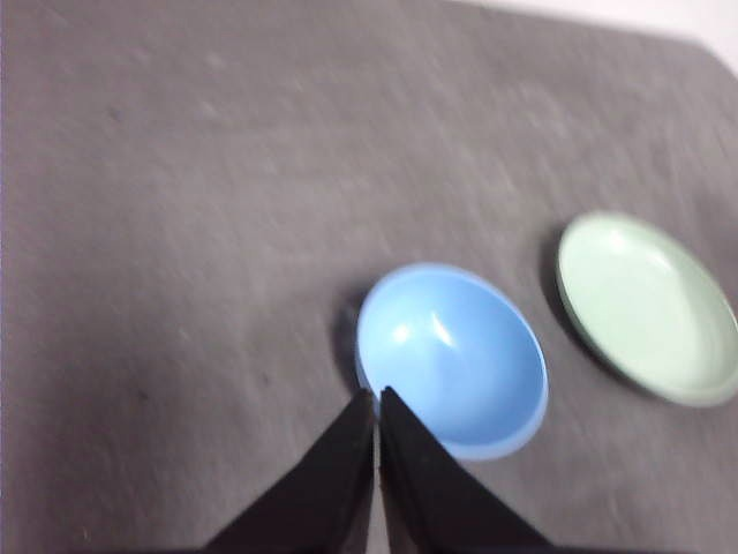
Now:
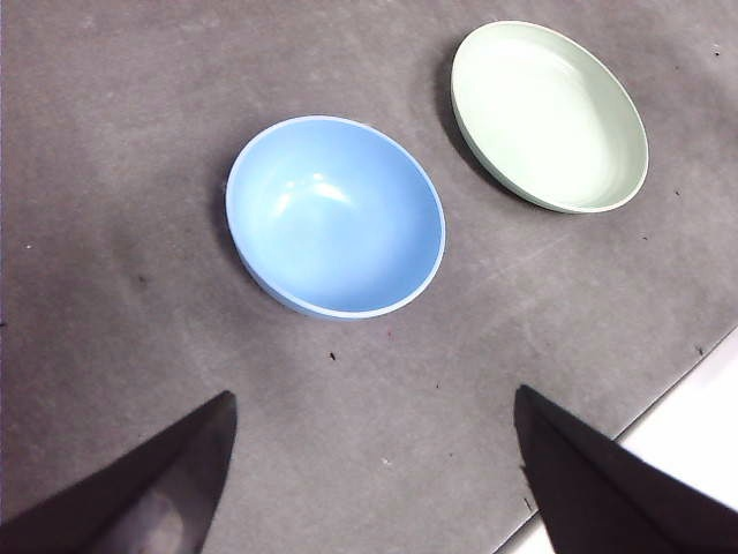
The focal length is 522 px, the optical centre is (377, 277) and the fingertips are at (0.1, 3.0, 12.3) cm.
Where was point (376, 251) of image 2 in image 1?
[477, 396]
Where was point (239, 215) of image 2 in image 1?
[364, 340]
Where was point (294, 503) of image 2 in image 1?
out of view
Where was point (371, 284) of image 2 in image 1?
[475, 426]
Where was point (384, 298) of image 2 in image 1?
[484, 441]
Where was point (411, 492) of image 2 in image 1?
out of view
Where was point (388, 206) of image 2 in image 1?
[494, 358]
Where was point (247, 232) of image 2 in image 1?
[369, 357]
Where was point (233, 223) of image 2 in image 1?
[361, 345]
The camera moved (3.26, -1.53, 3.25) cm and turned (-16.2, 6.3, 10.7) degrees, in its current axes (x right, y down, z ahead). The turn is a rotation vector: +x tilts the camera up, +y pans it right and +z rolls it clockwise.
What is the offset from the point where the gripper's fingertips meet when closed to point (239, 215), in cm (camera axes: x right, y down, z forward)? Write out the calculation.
Match in image 1: (364, 340)
Lens distortion: small
Corrected for the turn = (364, 340) rotated by (16.2, -6.3, -10.7) degrees = (304, 199)
Shift in x = 304 - 239 = 65 px
Pixels from centre = 304 - 377 = -73 px
Depth = (focal length * move right - pixels from centre * move ahead) / shift = (522 * 3.26 - (-73) * 3.25) / 65 = (1701.72 - (-237.25)) / 65 = 1938.97 / 65 = 29.8 cm
Right of the camera = (x - centre x) * depth / focal length = (239 - 377) * 29.8 / 522 = -7.9 cm
Down from the camera = (y - centre y) * depth / focal length = (215 - 277) * 29.8 / 522 = -3.5 cm
Offset = (right, down, depth) - fingertips = (-7.9, -3.5, 29.8) - (0.1, 3.0, 12.3) = (-8.0, -6.5, 17.5) cm
Between the fingers? no
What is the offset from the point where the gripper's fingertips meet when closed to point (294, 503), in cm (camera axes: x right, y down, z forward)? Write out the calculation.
Match in image 1: out of view, so can't triangulate
Depth by eye: about 29.6 cm
Right of the camera = (x - centre x) * depth / focal length = (294 - 377) * 29.6 / 522 = -4.7 cm
Down from the camera = (y - centre y) * depth / focal length = (503 - 277) * 29.6 / 522 = 12.8 cm
Offset = (right, down, depth) - fingertips = (-4.7, 12.8, 29.6) - (0.1, 3.0, 12.3) = (-4.8, 9.8, 17.3) cm
Between the fingers? no
